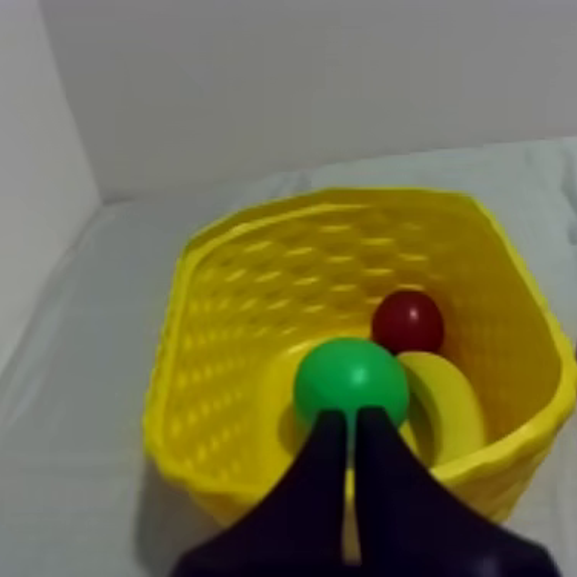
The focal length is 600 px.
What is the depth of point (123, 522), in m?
0.34
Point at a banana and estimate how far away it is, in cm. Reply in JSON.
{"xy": [442, 402], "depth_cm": 32.7}
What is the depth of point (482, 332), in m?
0.34
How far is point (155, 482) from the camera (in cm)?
36.1
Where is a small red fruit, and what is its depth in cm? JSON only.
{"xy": [408, 321], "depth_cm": 38.5}
